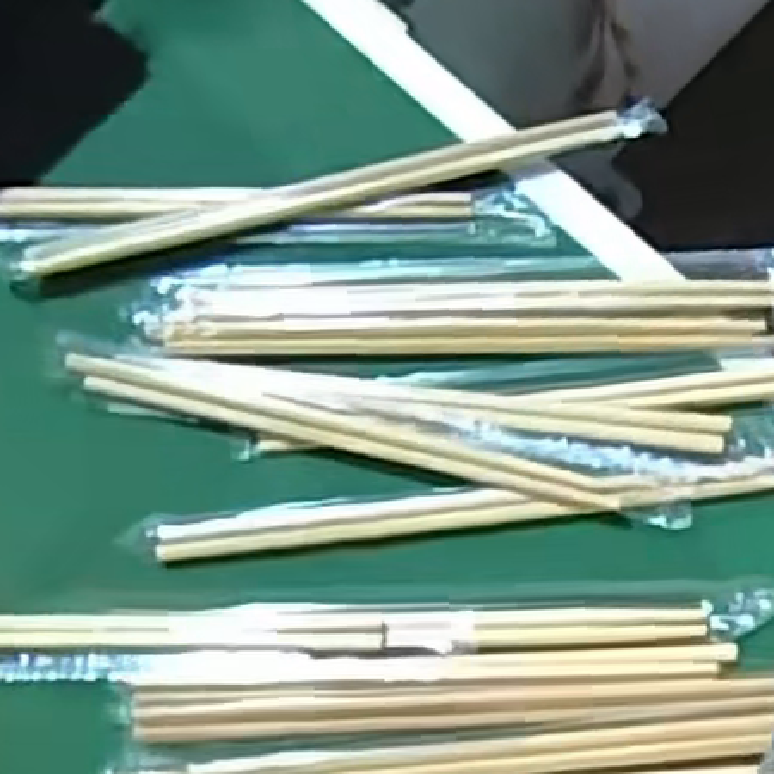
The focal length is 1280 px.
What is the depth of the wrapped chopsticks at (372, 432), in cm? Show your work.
Edge pixels: (63, 361), (619, 496)
True size: about 24.1 cm
Apparent size = sqrt((619 - 63)^2 + (496 - 361)^2) = 572 px
Distance = focal length * true size / apparent size = 1280 * 24.1 / 572 = 53.9 cm
